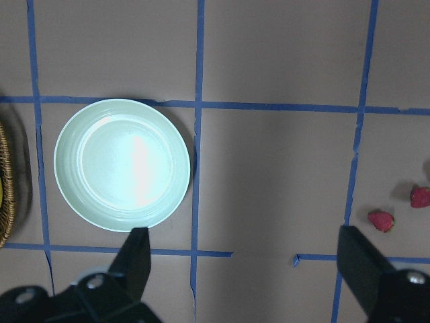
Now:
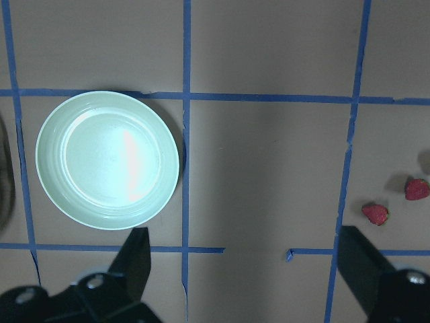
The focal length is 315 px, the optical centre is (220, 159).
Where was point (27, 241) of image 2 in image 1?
[42, 242]
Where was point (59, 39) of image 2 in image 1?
[79, 49]
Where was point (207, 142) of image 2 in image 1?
[217, 149]
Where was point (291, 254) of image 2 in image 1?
[298, 259]
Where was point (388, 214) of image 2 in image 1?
[393, 222]
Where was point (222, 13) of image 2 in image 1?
[233, 26]
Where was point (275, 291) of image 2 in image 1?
[281, 296]
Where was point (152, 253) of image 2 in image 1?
[162, 255]
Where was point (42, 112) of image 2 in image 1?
[61, 118]
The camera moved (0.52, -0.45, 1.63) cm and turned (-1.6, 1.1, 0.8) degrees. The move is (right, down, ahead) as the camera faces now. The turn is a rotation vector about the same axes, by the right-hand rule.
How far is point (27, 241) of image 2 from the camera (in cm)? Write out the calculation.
In image 1: (42, 242)
Lens distortion: small
With the camera's turn undone = (42, 242) rotated by (1.6, -1.1, -0.8) degrees = (36, 236)
Shift in x = 36 − 27 = 9 px, too small to triangulate
Depth by eye ≈ 48.3 cm
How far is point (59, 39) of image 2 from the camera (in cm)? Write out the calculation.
In image 1: (79, 49)
Lens distortion: small
With the camera's turn undone = (79, 49) rotated by (1.6, -1.1, -0.8) degrees = (69, 40)
Shift in x = 69 − 59 = 10 px
Pixels from centre = 69 − 220 = -151 px
Depth = (focal length × move right − pixels from centre × move ahead) ÷ shift = (315 × 0.52 − (-151) × 1.63) ÷ 10 = (163.8 − (-246.13)) ÷ 10 = 409.93 ÷ 10 = 41.0 cm
